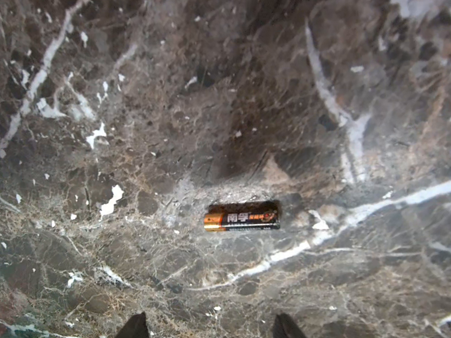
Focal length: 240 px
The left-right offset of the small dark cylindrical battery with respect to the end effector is 0.8 in right.
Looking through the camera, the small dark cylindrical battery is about 5.2 in away.
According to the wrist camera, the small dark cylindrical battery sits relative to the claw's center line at 0.6 in up.
